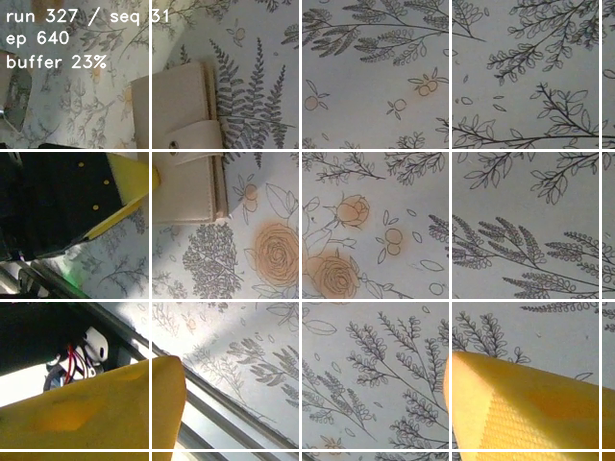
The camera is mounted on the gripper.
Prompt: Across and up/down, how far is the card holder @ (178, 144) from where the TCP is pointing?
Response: left by 3.5 in; up by 0.7 in

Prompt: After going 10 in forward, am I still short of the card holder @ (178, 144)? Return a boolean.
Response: false

